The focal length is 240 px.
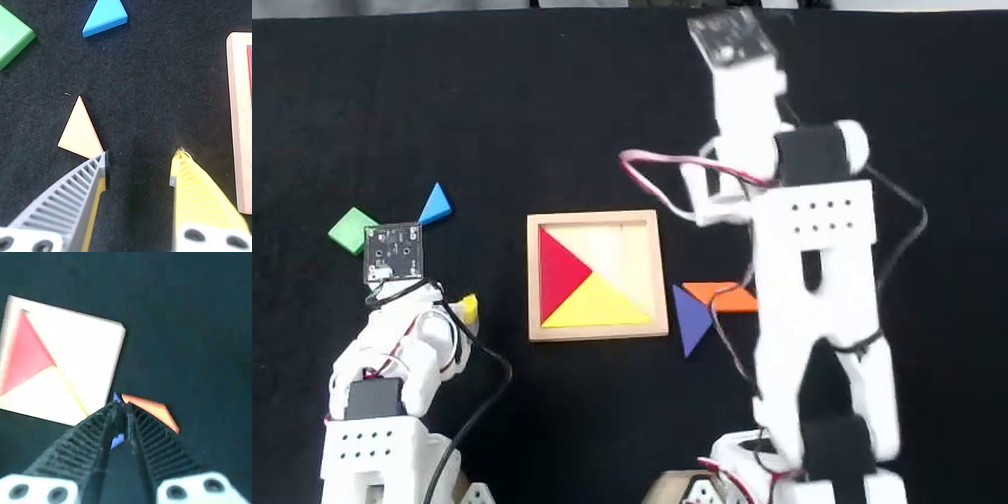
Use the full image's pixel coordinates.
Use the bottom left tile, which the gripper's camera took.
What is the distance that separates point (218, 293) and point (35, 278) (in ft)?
0.639

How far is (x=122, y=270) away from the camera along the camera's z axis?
0.251 m

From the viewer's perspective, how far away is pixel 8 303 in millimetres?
260

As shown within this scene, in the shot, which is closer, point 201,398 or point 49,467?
point 49,467

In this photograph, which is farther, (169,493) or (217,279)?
(217,279)

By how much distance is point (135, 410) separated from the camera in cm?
12.2

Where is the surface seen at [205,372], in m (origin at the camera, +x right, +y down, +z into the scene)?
(0.087, -0.006, 0.260)

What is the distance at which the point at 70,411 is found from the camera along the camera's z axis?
10.50 inches

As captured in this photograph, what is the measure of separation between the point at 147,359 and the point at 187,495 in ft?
0.644

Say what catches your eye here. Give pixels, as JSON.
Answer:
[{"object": "purple triangle", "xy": [117, 440]}]

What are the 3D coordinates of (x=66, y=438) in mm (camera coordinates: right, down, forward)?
(-25, 25, 101)

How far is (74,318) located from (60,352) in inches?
1.58

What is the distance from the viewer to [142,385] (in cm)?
26.4

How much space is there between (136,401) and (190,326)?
0.332ft

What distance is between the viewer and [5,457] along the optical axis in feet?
0.911

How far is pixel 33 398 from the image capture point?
0.875ft

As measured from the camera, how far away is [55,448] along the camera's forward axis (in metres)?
0.095

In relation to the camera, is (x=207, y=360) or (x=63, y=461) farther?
(x=207, y=360)
